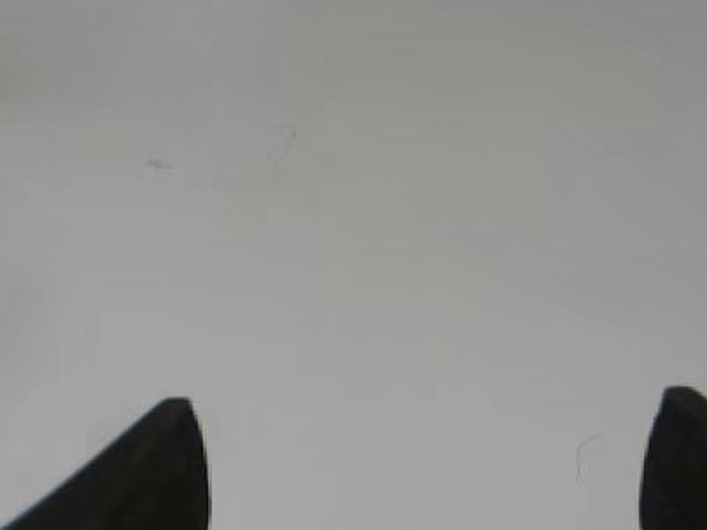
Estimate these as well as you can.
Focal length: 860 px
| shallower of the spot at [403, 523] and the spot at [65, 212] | The spot at [403, 523] |
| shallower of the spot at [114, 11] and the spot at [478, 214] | The spot at [478, 214] |
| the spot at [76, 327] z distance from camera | 394 mm |
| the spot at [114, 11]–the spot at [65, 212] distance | 159 mm |
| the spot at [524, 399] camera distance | 358 mm |
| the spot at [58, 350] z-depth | 387 mm |
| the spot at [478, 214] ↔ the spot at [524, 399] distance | 105 mm |
